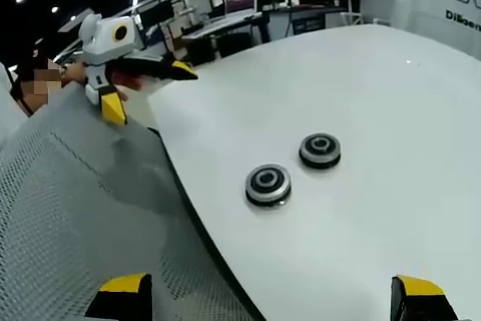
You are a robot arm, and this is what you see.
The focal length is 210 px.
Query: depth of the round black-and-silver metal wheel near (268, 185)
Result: 187 mm
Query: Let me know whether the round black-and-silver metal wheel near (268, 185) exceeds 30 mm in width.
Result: Yes
